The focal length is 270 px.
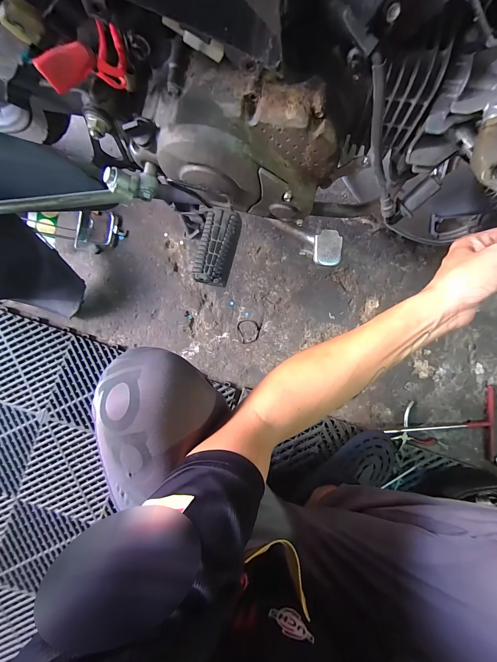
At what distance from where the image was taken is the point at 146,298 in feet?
2.068

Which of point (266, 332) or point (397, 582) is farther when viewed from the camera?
point (266, 332)

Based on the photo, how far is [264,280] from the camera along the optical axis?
641mm

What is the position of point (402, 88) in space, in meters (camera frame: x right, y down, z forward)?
(0.148, -0.234, 0.257)

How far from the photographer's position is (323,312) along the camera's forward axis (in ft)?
2.118

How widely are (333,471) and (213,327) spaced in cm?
42.7

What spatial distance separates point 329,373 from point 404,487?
560mm

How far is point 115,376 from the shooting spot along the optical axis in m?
0.256

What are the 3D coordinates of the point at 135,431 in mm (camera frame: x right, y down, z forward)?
(-101, 90, 239)

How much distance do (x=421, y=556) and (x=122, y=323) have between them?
665 mm

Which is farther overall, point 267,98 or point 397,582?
point 397,582

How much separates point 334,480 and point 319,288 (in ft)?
1.423

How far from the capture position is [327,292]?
64.2cm

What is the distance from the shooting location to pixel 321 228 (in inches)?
25.34

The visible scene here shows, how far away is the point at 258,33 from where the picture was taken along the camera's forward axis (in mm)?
197

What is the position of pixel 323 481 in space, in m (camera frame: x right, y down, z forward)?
(0.167, 0.337, 0.596)

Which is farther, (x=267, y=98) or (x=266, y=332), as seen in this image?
(x=266, y=332)

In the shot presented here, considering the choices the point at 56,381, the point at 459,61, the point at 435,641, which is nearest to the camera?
the point at 459,61

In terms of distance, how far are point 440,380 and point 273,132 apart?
0.670 metres

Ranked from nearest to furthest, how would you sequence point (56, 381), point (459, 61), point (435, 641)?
point (459, 61) < point (435, 641) < point (56, 381)

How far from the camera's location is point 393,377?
65.3cm

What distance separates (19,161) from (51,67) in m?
0.186

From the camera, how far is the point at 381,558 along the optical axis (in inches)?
13.69
